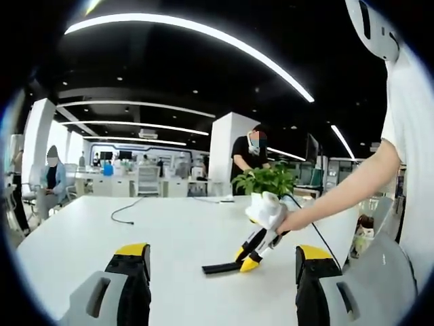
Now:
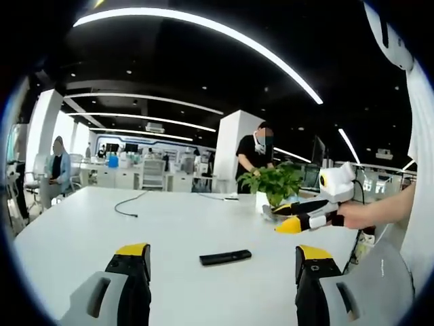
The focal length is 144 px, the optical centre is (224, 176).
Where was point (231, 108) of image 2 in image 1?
[223, 110]
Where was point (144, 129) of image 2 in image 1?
[137, 136]
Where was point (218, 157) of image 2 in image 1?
[212, 161]
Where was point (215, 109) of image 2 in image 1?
[207, 113]
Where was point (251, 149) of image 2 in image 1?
[245, 151]
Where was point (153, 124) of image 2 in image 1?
[146, 130]
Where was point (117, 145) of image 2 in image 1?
[111, 153]
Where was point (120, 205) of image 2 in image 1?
[116, 213]
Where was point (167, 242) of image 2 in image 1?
[165, 247]
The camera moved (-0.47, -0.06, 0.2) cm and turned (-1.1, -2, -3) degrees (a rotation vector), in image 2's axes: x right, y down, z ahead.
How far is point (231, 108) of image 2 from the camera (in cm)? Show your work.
In image 1: (223, 110)
Lens distortion: too large to triangulate
Depth ≈ 322.1 cm
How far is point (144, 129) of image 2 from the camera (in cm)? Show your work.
In image 1: (137, 136)
Lens distortion: too large to triangulate
Depth ≈ 448.2 cm
